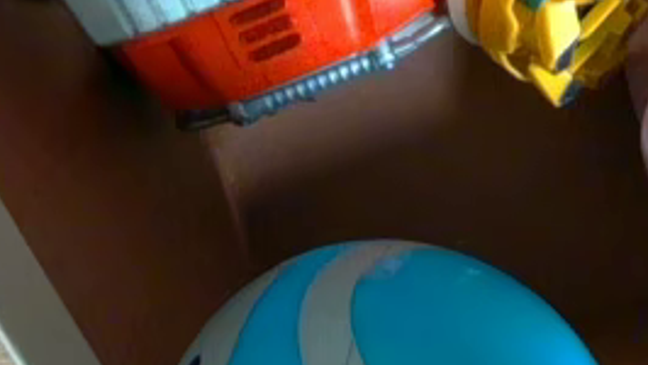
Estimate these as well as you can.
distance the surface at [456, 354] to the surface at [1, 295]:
0.054 m.
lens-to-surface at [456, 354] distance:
0.082 m.
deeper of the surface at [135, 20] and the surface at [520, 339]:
The surface at [135, 20].
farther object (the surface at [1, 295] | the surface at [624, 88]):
The surface at [624, 88].
